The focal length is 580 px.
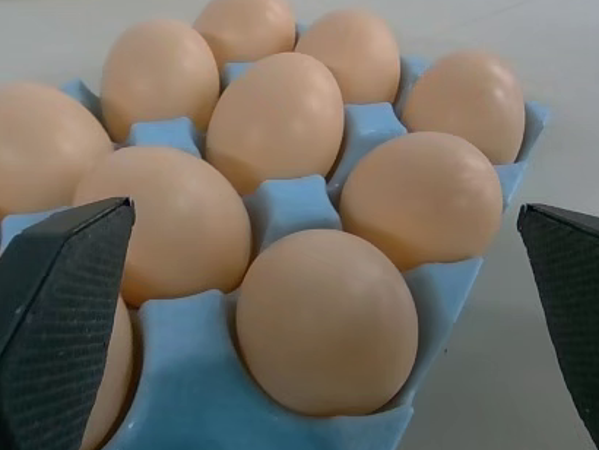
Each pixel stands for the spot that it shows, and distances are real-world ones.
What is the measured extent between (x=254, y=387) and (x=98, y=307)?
4.6 cm

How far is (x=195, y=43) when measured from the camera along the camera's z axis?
192 millimetres

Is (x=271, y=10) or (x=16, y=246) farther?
(x=271, y=10)

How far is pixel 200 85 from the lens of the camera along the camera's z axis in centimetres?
19.1

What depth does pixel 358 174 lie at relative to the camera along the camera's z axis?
155mm

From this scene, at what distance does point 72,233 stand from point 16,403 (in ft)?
0.080

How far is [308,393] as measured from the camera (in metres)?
0.117

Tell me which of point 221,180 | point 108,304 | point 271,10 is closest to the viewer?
point 108,304

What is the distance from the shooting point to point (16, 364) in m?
0.061

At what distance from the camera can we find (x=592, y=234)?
0.083m

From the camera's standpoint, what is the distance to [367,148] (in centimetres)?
17.9

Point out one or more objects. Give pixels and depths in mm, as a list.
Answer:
- light-blue egg carton (189,431): 115 mm

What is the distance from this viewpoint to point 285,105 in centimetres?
16.7

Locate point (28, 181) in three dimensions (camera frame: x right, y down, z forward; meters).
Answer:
(-0.075, -0.012, 0.157)

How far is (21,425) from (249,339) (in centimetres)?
6.4

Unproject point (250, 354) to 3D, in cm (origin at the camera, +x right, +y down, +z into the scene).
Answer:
(-1.0, 2.7, 12.2)

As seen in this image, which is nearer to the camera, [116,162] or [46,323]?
[46,323]

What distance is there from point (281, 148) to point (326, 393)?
76 mm
